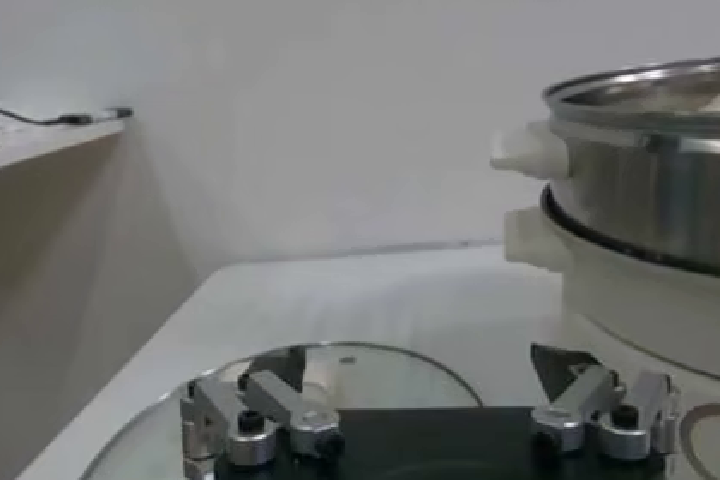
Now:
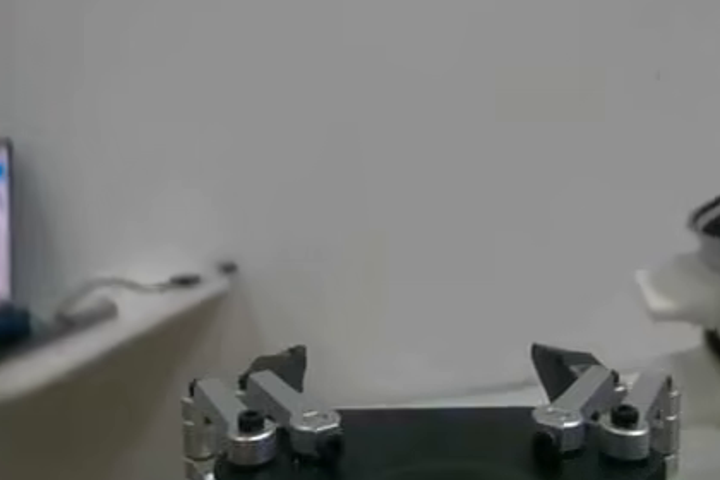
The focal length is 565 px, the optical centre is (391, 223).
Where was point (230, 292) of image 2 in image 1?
[125, 134]
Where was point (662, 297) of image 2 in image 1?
[503, 151]
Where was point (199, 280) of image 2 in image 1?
[90, 119]
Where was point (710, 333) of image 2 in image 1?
[545, 191]
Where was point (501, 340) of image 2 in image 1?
[387, 205]
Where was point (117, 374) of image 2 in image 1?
[2, 211]
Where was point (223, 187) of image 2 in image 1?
[119, 25]
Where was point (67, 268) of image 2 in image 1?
out of view
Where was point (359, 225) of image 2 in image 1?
[260, 81]
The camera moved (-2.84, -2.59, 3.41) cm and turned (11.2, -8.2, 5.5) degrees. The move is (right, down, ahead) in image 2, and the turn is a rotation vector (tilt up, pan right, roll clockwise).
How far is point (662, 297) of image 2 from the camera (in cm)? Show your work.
Same point in image 1: (503, 151)
Lens distortion: small
Corrected for the turn = (503, 151) rotated by (-11.2, 8.2, -5.5) degrees = (587, 247)
Parallax in x = 587 - 662 = -75 px
Pixels from centre = 587 - 391 = 196 px
Depth = (focal length * move right - pixels from centre * move ahead) / parallax = (565 * (-2.84) - 196 * 3.41) / (-75) = (-1604.6 - 668.36) / (-75) = -2272.96 / (-75) = 30.3 cm
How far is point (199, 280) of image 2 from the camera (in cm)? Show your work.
Same point in image 1: (90, 119)
Lens distortion: small
Corrected for the turn = (90, 119) rotated by (-11.2, 8.2, -5.5) degrees = (187, 257)
Parallax in y = 257 - 280 = -23 px
Pixels from centre = 257 - 223 = 34 px
Depth = (focal length * move down - pixels from centre * move ahead) / parallax = (565 * (-2.59) - 34 * 3.41) / (-23) = (-1463.35 - 115.94) / (-23) = -1579.29 / (-23) = 68.7 cm
